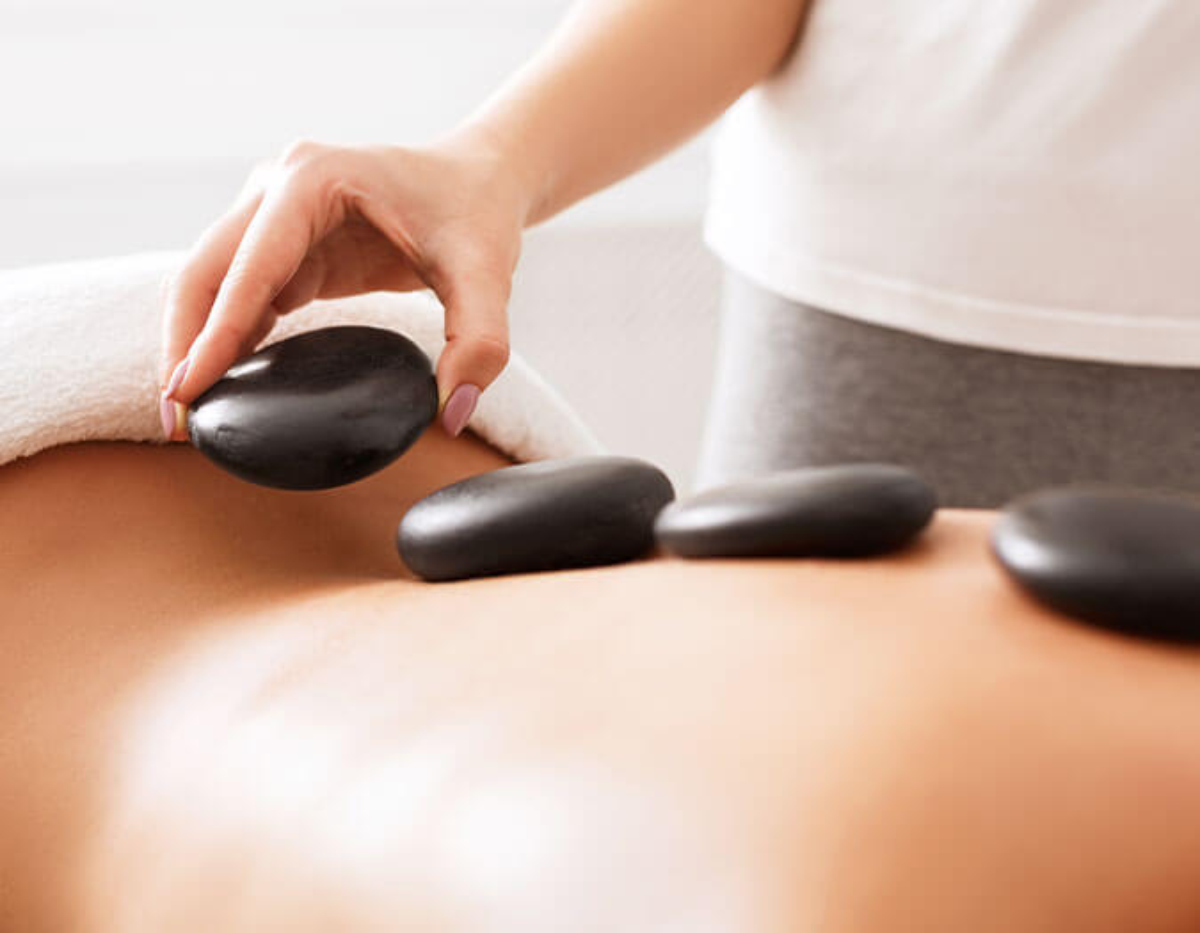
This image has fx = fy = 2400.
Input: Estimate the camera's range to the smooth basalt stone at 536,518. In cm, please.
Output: around 69.1 cm
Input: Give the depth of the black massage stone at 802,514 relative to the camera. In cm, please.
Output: around 63.6 cm
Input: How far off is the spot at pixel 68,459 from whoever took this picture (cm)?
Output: around 78.2 cm
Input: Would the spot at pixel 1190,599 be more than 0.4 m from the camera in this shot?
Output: yep
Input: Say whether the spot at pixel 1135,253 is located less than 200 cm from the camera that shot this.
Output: yep
